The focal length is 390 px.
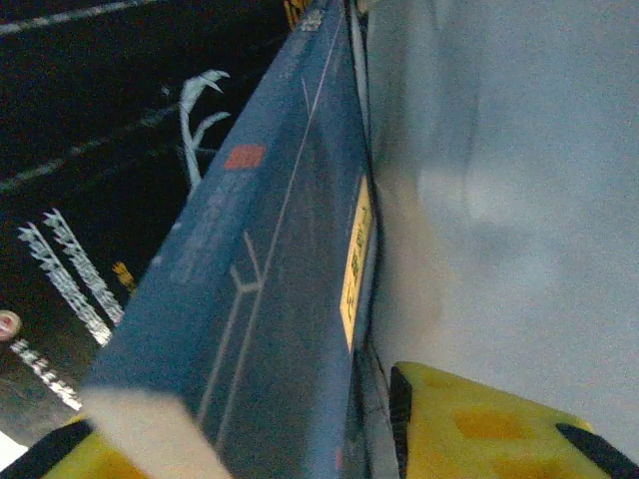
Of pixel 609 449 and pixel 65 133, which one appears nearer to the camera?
pixel 609 449

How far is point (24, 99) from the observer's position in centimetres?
9.9

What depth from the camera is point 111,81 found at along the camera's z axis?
0.117 m

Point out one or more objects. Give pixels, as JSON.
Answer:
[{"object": "flat dark blue booklet", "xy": [270, 249]}]

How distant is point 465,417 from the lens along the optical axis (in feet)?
0.226

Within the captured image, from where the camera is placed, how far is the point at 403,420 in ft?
0.262

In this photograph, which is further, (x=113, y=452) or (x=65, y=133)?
(x=65, y=133)

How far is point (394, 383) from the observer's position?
8.9 cm

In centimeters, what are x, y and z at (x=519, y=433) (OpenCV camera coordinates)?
(3.2, 3.1, 6.2)

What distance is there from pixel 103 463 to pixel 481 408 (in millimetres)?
62

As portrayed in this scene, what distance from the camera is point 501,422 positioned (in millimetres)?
68

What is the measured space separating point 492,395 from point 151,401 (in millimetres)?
59

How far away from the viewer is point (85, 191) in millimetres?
112

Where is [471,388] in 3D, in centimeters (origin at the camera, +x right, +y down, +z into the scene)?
(2.9, 2.9, 7.5)

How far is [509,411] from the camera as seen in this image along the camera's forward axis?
6.7 centimetres

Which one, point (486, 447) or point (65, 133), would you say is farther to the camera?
point (65, 133)

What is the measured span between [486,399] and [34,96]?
12.9cm
